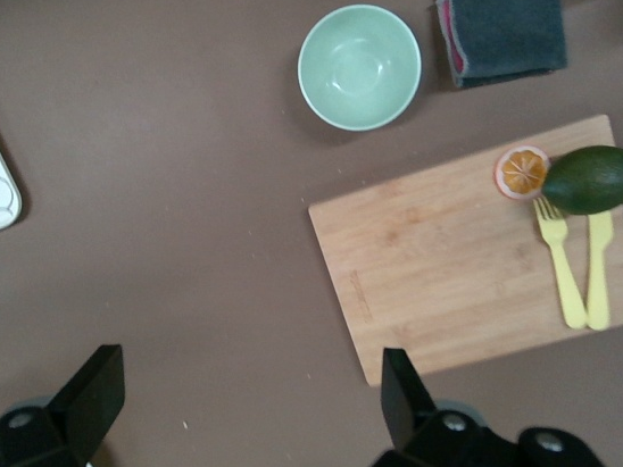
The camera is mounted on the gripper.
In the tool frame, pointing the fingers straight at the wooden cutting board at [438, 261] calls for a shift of 18.8 centimetres right and 5.1 centimetres down.
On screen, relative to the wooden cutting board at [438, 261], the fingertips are lower.
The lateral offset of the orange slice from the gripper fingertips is 26.6 centimetres right.
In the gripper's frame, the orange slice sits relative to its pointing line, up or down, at 5.6 centimetres up.
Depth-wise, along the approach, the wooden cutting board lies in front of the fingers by 33.1 centimetres.
